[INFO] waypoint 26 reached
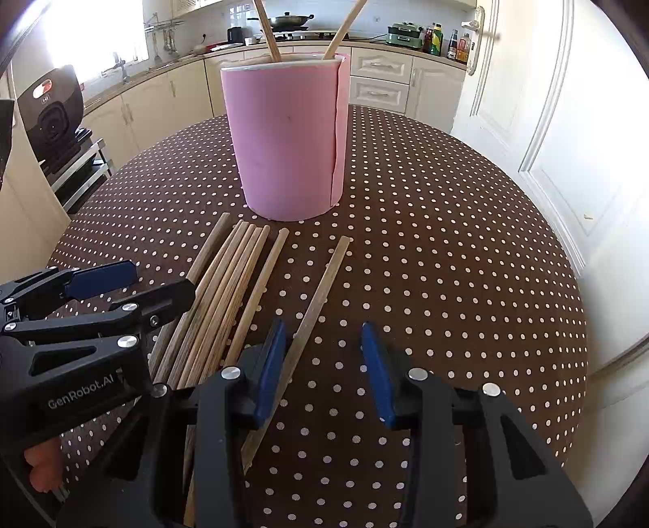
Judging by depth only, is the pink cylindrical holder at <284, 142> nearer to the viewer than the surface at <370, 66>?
yep
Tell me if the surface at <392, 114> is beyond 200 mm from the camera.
yep
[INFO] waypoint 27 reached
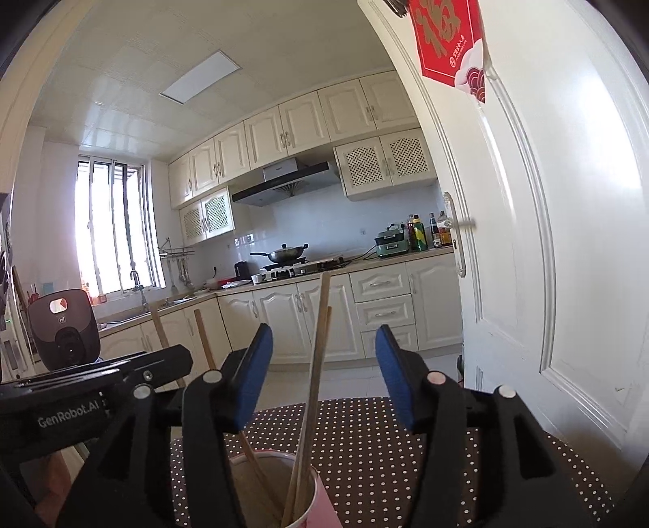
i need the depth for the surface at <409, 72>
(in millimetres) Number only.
567
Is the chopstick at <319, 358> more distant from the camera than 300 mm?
nope
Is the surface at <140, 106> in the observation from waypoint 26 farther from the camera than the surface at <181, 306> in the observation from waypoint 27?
nope
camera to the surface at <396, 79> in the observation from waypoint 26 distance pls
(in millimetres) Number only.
1230
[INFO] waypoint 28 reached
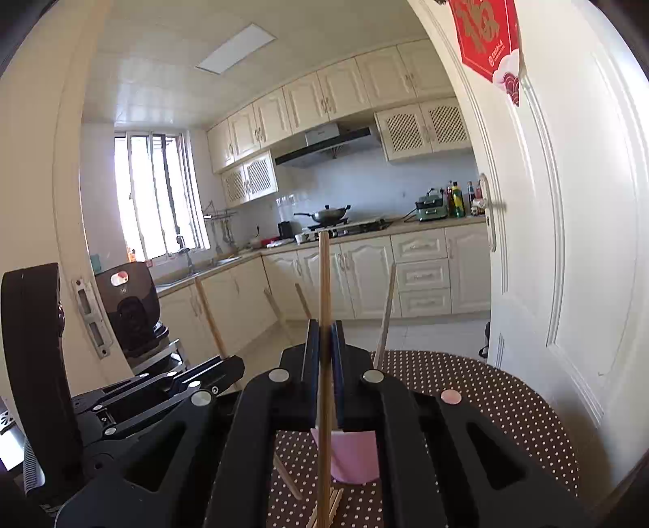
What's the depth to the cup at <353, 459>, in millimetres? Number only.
191
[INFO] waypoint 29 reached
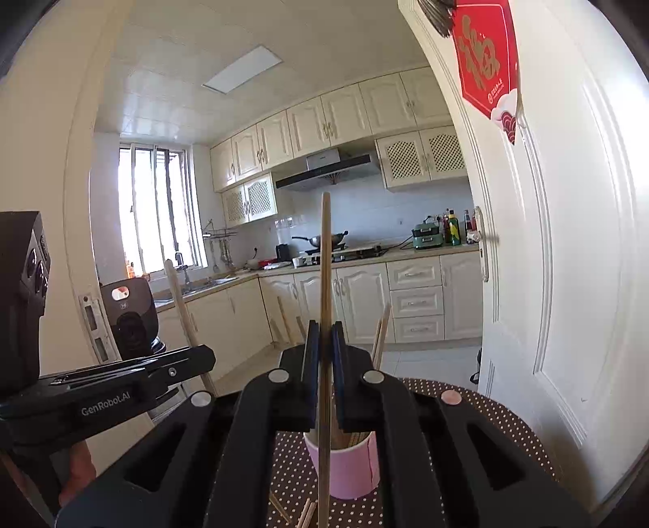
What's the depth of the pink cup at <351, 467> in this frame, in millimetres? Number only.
198
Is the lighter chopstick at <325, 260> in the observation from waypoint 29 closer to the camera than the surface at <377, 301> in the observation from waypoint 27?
yep
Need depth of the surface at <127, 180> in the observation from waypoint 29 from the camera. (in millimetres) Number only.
1704
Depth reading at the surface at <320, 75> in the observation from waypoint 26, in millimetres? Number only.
102
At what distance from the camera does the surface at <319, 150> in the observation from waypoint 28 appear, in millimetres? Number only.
1908
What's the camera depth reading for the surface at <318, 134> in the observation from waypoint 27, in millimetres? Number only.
1781
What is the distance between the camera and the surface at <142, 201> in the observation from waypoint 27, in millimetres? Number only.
2004
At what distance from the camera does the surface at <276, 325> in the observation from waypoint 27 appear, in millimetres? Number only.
1899
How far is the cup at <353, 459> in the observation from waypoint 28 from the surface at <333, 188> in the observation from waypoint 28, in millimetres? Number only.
2361
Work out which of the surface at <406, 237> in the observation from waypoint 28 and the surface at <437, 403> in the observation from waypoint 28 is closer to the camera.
surface at <437, 403> in the observation from waypoint 28
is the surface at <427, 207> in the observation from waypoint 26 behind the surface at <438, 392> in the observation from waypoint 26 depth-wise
yep
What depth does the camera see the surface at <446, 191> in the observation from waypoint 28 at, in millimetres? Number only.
1817
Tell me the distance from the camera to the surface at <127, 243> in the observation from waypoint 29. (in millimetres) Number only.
1703
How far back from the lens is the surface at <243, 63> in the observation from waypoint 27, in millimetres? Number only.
1243
